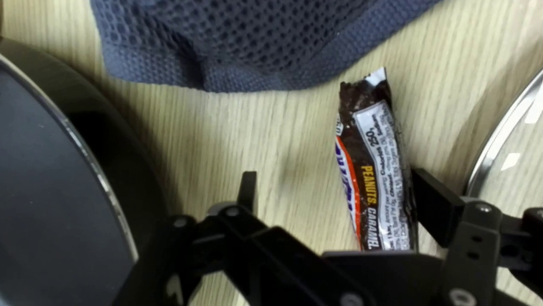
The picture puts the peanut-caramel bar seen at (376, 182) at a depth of 14.4 centimetres.
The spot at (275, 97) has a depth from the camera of 17.5 centimetres.
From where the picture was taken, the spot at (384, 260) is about 9.5 centimetres away.
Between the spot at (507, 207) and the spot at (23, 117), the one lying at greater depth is the spot at (23, 117).
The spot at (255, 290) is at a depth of 10.3 centimetres.
